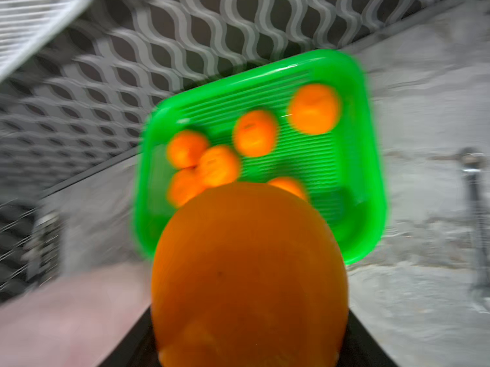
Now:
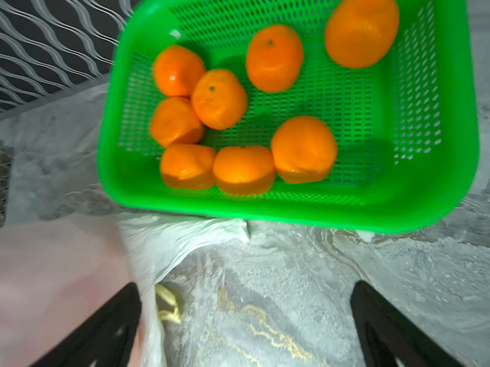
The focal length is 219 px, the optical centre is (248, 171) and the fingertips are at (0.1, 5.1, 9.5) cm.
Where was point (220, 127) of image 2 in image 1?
[220, 188]
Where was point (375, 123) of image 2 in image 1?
[339, 173]
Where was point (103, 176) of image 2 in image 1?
[136, 233]
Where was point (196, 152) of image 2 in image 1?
[202, 212]
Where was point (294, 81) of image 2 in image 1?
[273, 146]
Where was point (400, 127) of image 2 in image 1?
[352, 176]
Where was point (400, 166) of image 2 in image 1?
[356, 207]
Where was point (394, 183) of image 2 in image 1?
[350, 223]
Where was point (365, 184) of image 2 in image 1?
[335, 223]
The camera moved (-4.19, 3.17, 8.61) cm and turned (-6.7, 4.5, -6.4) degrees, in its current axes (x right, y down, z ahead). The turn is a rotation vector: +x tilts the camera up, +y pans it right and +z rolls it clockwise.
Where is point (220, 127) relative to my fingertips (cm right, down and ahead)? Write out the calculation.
Same point in image 1: (220, 188)
Lens distortion: small, but non-square pixels can throw off triangulation
Depth by eye: about 30.0 cm
Right of the camera: about -3.8 cm
Down from the camera: about -5.7 cm
From the fingertips = (right, down, depth) - fingertips = (-3.8, -5.7, 30.0) - (0.1, 5.1, 9.5) = (-3.9, -10.8, 20.5) cm
Between the fingers? no
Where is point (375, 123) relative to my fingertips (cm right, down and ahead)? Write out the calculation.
Same point in image 1: (339, 173)
Lens distortion: small
Without the rotation = (339, 173) rotated by (6.7, -4.5, 6.4) degrees = (320, 157)
Parallax in x = 320 - 375 = -55 px
Pixels from centre = 320 - 248 = 72 px
Depth = (focal length * move right - pixels from centre * move ahead) / parallax = (219 * (-4.19) - 72 * 8.61) / (-55) = (-917.61 - 619.92) / (-55) = -1537.53 / (-55) = 28.0 cm
Right of the camera: about 16.4 cm
Down from the camera: about -5.8 cm
From the fingertips = (right, down, depth) - fingertips = (16.4, -5.8, 28.0) - (0.1, 5.1, 9.5) = (16.3, -10.9, 18.5) cm
Between the fingers? no
